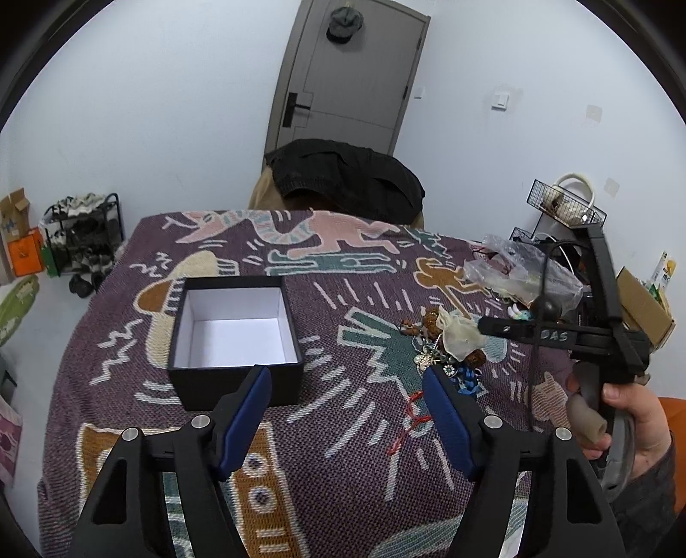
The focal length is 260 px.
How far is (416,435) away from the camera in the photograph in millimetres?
216

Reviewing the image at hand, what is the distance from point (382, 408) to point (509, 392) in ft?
0.58

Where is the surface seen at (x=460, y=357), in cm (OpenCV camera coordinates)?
(12.6, 6.4, 26.6)

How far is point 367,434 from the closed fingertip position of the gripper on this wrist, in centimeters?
11.8

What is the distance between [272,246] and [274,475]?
0.36 meters

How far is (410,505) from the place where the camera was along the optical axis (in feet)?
0.52

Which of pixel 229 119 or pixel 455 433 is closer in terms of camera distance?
pixel 455 433

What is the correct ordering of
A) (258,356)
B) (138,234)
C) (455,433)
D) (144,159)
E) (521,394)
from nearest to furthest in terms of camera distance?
(455,433), (258,356), (521,394), (138,234), (144,159)

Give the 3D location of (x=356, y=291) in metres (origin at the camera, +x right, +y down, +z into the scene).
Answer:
(0.015, -0.011, 0.381)

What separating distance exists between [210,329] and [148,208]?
1701 millimetres

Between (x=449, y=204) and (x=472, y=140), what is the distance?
14.52 inches

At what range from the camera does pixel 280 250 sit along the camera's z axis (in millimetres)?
428

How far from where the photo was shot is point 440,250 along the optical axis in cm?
58.9

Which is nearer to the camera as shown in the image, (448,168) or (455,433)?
(455,433)

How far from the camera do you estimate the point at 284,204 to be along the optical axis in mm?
641

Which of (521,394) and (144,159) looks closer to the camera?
(521,394)

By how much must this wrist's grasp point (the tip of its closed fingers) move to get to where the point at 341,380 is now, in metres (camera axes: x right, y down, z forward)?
(-0.004, 0.046, 0.121)

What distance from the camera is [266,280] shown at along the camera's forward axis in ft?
0.86

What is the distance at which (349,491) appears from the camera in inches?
6.45

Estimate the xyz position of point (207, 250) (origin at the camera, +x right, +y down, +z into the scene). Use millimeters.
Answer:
(-223, -79, 382)

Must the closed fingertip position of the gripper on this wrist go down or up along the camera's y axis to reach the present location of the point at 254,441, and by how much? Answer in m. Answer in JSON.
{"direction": "down", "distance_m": 0.080}

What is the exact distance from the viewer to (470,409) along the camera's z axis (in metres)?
0.08

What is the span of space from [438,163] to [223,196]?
134.1 cm

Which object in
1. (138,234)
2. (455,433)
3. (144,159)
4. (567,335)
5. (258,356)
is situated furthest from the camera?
(144,159)

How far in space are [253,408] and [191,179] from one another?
1.76m

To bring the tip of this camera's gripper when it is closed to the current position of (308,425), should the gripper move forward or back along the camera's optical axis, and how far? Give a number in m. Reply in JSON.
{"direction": "forward", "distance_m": 0.075}

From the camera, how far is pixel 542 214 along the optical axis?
75.9 centimetres
